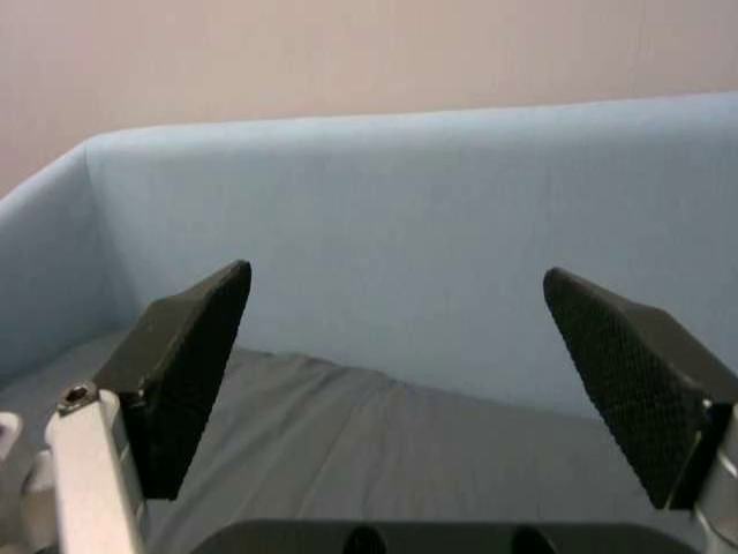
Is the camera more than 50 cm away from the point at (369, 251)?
yes
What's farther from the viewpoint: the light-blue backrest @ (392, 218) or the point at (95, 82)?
the point at (95, 82)
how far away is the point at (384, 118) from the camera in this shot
65.2 cm
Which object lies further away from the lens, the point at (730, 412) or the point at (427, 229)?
the point at (427, 229)
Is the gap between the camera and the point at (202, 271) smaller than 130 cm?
yes
